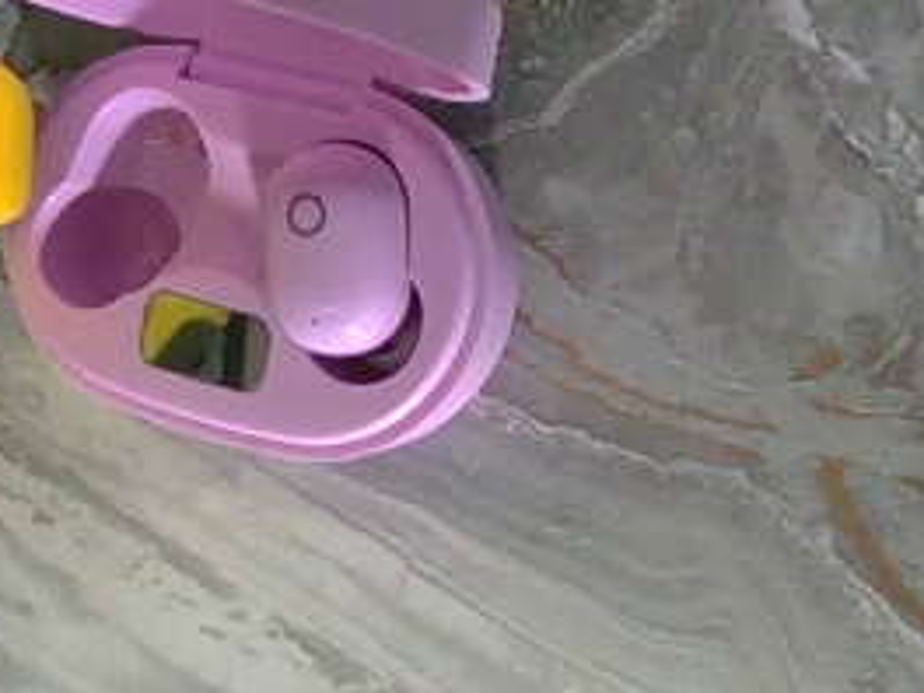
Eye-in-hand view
[request] If you stood in front of the camera facing into its lens, which hand would be on the side of the pink case @ (288, 19): left or right?
[reply] Right.
[request] Would the pink case @ (288, 19) mostly fit inside a crop of the image's left half?
[reply] Yes.
